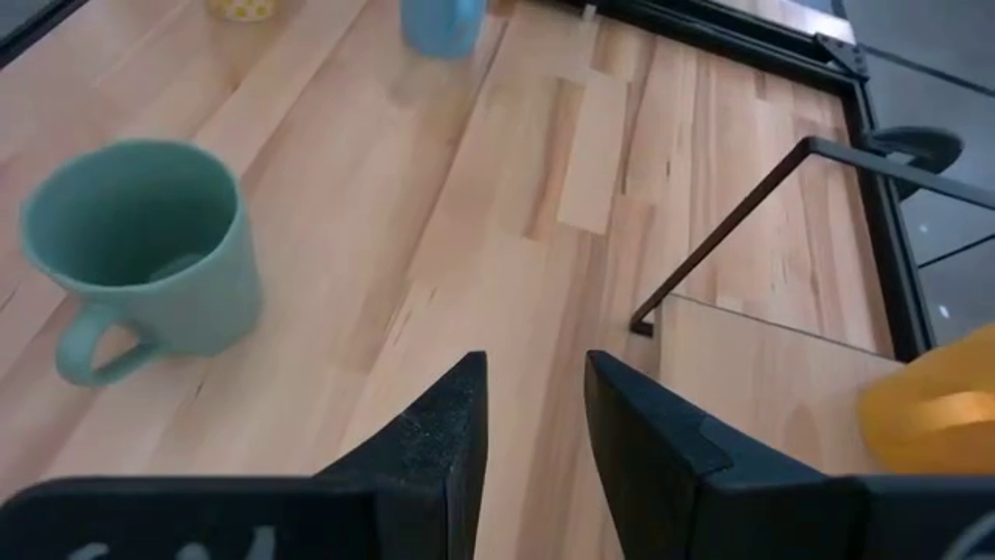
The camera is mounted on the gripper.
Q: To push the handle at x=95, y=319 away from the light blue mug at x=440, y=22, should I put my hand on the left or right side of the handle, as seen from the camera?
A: right
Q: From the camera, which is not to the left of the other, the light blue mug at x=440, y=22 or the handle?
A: the light blue mug
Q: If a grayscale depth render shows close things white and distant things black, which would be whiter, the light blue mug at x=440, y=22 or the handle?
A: the handle
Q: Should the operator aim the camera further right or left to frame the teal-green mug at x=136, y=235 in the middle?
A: left
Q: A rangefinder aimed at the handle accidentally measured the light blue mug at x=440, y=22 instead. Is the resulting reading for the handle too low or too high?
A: too high
